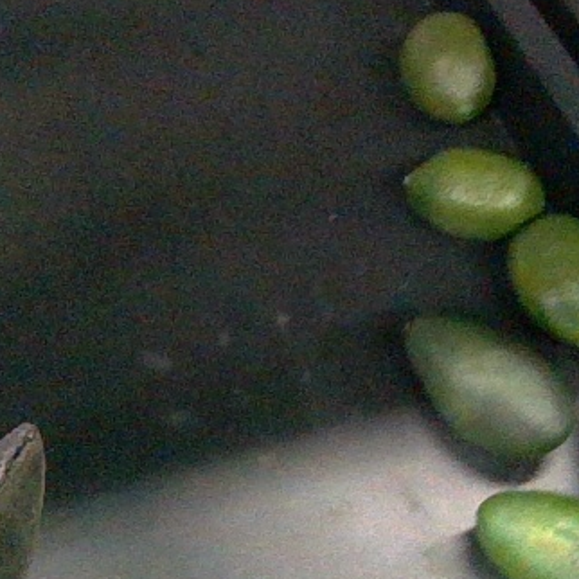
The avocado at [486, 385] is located 26.6 cm from the end effector's fingertips.
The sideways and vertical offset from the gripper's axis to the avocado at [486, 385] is 9.3 cm to the right and 14.3 cm down.
